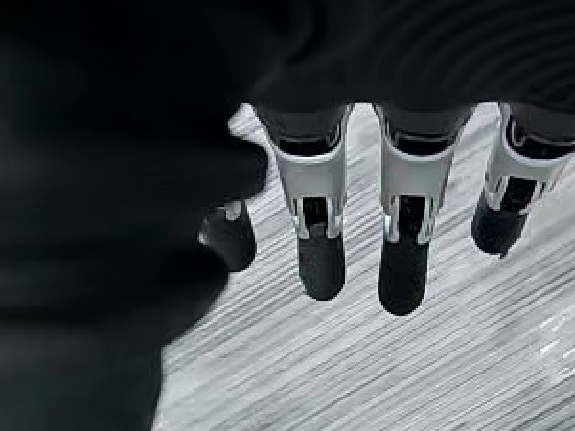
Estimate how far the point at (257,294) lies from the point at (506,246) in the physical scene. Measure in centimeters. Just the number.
41.8
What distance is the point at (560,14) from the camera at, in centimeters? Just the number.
6.9
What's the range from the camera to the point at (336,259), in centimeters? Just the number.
17.3
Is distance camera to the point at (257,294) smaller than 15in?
no
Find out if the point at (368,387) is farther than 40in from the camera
no
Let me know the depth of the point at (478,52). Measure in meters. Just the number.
0.074
